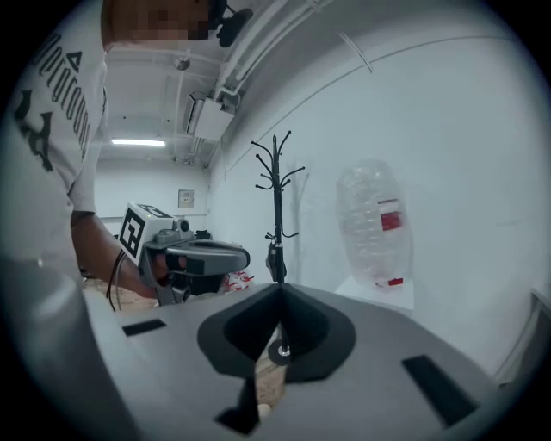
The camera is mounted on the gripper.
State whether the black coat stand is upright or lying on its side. Upright
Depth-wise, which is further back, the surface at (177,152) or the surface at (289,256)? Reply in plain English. Of the surface at (177,152) and the surface at (289,256), the more remote from the camera is the surface at (177,152).
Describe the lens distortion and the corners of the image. The view is strongly curved like a fisheye, with dark corners.
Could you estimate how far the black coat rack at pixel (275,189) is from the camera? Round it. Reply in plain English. Along the camera's viewing axis, the black coat rack at pixel (275,189) is 0.85 metres out.
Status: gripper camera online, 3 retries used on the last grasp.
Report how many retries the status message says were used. 3 retries
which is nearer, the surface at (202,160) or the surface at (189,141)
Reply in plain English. In the comparison between the surface at (202,160) and the surface at (189,141), the closer to the camera is the surface at (189,141).
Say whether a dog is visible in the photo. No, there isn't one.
